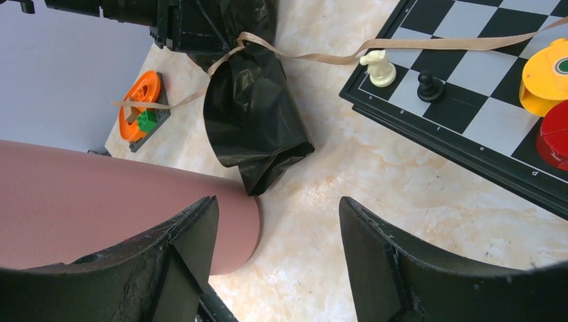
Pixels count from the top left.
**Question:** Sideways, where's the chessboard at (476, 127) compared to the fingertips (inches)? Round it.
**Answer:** 6 in right.

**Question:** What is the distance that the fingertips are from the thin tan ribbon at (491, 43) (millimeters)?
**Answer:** 223 mm.

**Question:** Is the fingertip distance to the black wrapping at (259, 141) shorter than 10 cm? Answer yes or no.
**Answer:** No.

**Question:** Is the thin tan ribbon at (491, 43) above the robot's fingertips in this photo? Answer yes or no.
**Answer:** Yes.

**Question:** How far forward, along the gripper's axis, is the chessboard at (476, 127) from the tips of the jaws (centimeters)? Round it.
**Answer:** 9 cm.

